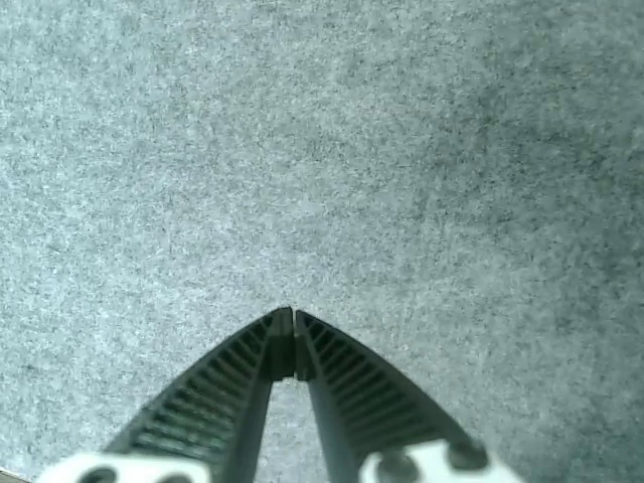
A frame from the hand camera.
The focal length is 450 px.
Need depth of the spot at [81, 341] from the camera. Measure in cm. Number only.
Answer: 28.7
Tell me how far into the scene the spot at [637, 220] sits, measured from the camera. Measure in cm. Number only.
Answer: 23.1
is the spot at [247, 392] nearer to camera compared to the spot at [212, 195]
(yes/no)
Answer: yes
